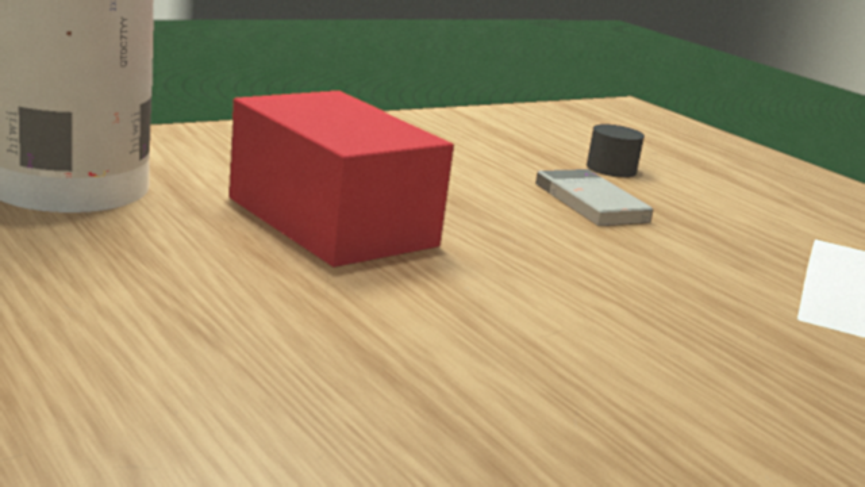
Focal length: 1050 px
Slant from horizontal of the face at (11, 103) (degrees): 90
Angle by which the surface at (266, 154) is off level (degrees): 90
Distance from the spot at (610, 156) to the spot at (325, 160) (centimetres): 21.6
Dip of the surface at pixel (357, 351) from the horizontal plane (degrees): 0
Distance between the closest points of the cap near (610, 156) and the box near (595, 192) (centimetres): 2.2
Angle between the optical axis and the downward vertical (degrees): 68
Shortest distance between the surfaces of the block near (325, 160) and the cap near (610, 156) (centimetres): 15.4
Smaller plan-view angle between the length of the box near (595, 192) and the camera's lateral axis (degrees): 64
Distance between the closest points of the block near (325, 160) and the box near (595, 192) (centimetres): 9.0
